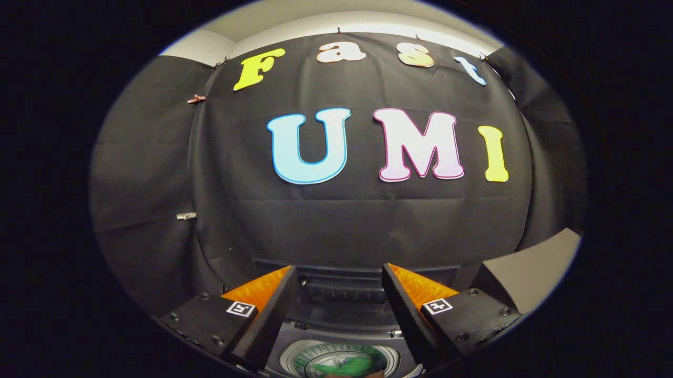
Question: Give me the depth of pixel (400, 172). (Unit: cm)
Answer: 59.3 centimetres

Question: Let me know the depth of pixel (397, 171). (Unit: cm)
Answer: 59.4 centimetres

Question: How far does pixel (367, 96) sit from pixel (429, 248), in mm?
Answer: 745 millimetres

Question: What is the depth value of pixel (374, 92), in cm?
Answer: 57.1 centimetres

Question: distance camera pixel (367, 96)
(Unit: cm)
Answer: 57.6 centimetres

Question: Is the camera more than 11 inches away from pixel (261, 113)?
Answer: yes

